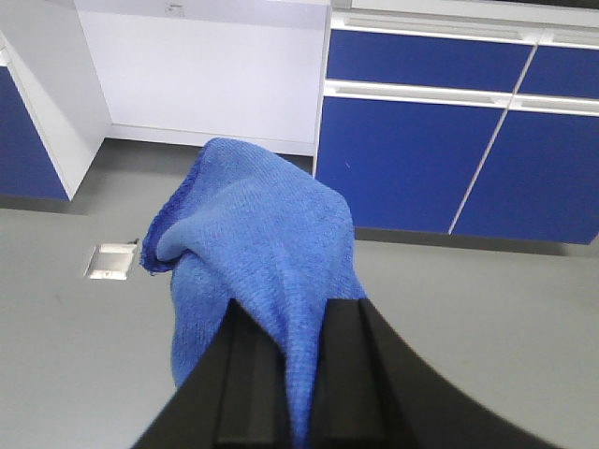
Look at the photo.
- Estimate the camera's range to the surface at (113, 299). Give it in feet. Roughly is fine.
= 4
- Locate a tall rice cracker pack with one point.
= Can't see any tall rice cracker pack
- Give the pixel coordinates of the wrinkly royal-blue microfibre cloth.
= (257, 235)
